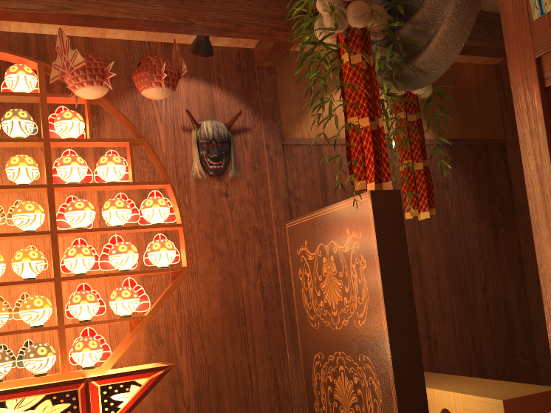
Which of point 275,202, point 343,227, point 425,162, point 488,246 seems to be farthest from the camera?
point 488,246

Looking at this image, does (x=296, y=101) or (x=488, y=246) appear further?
(x=488, y=246)

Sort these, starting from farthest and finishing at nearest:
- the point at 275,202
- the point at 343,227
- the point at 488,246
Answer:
the point at 488,246
the point at 275,202
the point at 343,227

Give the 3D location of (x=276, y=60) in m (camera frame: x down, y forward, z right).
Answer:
(-0.94, 4.30, 0.01)

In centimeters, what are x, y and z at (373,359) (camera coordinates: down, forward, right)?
(62, 262, 40)

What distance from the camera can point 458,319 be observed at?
459 centimetres

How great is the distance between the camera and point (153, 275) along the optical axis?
3899mm

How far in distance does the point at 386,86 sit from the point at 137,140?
1.29 metres

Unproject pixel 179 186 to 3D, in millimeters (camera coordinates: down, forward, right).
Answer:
(-119, 4051, -580)

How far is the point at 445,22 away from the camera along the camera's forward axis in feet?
8.19

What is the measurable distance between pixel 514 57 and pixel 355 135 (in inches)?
33.8

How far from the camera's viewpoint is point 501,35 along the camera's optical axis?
4.12m

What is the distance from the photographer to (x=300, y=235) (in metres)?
3.17

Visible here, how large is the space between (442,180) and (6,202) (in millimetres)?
2889

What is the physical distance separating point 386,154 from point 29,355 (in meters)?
1.83

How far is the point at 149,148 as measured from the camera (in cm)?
339

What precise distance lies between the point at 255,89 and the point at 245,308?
1431 millimetres

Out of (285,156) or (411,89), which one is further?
(285,156)

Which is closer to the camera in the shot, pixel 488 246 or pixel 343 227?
pixel 343 227

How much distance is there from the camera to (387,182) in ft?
9.19

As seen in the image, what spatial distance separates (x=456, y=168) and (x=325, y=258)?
225cm

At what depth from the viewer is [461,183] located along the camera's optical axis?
15.8 feet

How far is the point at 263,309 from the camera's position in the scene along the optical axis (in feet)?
13.4
